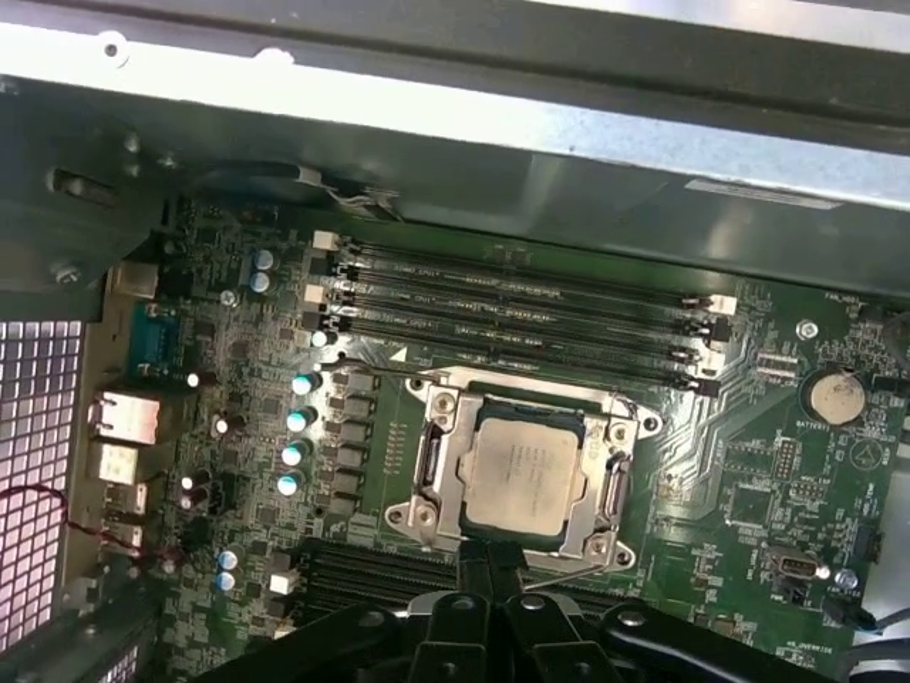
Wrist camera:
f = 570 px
The round coin battery is approximately 2.4 cm in width.
The camera is separated from the socket by 22.7 cm.
The round coin battery appears at a camera distance of 21.4 cm.
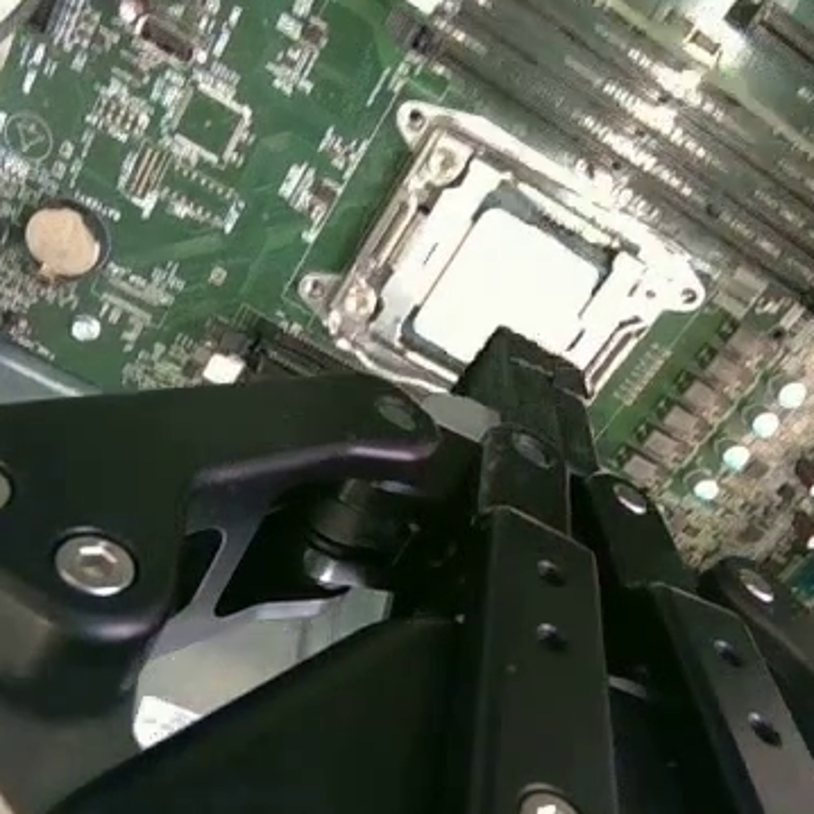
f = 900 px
The camera is separated from the round coin battery by 25.2 cm.
The cpu appears at a camera distance of 25.5 cm.
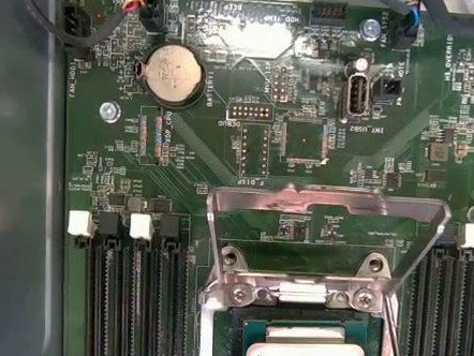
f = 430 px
The camera is separated from the open socket by 16.4 cm.
The green motherboard appears at a camera distance of 16.2 cm.
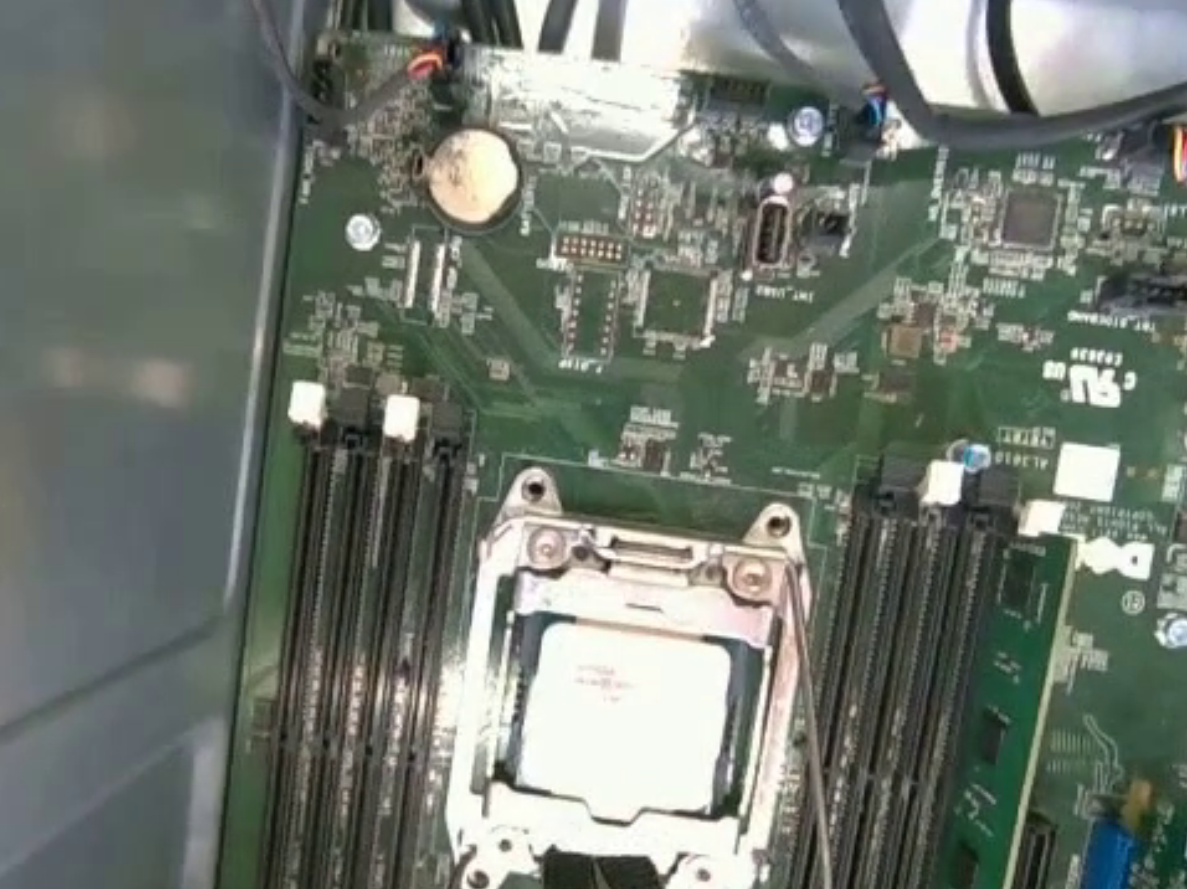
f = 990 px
The camera is separated from the cpu by 22.2 cm.
The green motherboard appears at a camera distance of 22.2 cm.
